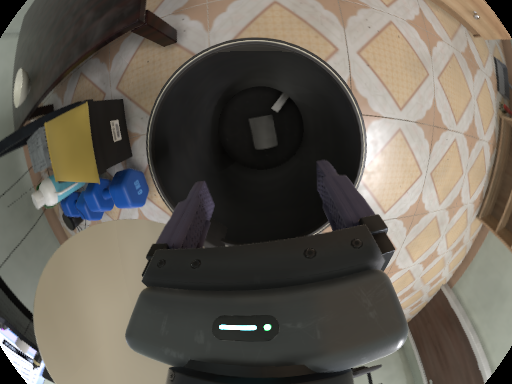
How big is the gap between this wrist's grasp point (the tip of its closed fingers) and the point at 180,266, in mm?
103

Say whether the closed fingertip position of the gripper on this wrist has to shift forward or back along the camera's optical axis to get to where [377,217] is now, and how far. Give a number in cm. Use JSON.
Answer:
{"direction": "back", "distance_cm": 8.1}

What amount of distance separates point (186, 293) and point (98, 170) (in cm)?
54.4

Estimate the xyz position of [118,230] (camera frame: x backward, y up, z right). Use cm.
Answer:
(-15.3, -4.2, -14.9)

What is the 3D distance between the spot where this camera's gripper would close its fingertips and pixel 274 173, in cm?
31.9

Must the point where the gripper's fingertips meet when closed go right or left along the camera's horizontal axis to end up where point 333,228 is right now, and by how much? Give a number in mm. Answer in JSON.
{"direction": "right", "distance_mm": 45}

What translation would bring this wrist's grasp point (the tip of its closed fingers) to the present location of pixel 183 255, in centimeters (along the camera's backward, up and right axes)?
(8.5, -3.3, -3.6)

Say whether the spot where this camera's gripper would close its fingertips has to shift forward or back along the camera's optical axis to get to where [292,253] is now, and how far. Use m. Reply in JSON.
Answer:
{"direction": "back", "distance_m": 0.093}

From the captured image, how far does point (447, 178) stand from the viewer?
0.496 m

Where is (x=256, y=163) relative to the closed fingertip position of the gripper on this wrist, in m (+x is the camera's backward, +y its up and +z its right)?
(-0.354, 0.075, -0.004)

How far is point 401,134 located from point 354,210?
0.618m

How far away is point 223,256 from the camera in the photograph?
6.5 centimetres

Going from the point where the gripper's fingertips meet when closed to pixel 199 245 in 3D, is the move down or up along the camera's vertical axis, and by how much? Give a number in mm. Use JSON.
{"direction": "down", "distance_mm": 44}

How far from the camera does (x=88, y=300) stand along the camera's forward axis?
8.4 cm

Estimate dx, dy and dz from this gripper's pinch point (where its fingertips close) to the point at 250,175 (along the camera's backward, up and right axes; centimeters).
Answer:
(-31.0, 3.6, -1.9)

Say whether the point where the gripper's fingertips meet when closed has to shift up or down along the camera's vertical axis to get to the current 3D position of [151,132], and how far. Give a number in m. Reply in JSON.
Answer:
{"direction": "up", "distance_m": 0.059}

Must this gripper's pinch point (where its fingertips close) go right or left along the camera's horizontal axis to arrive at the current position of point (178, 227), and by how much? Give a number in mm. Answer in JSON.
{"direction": "left", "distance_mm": 53}

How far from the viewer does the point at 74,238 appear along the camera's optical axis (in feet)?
0.356

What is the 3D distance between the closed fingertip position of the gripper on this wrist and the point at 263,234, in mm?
120

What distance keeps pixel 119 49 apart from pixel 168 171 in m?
0.620
